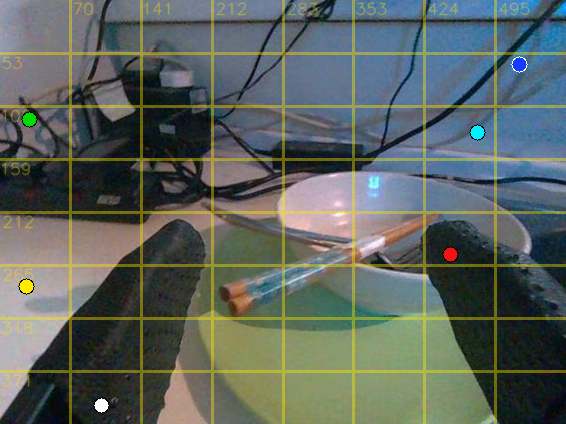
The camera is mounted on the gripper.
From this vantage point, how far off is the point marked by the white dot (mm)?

The point marked by the white dot sits about 57 millimetres away.

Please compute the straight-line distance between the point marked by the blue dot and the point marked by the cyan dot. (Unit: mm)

Straight line: 88 millimetres.

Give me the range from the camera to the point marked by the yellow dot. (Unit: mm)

Approximately 281 millimetres.

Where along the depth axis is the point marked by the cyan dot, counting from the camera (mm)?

The camera is 461 millimetres from the point marked by the cyan dot.

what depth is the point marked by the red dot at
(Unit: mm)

The point marked by the red dot sits about 88 millimetres away.

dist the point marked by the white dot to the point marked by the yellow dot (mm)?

It comes to 286 millimetres.

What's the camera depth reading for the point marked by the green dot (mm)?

I'd say 521 millimetres.

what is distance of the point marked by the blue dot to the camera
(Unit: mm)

It's about 403 millimetres away.

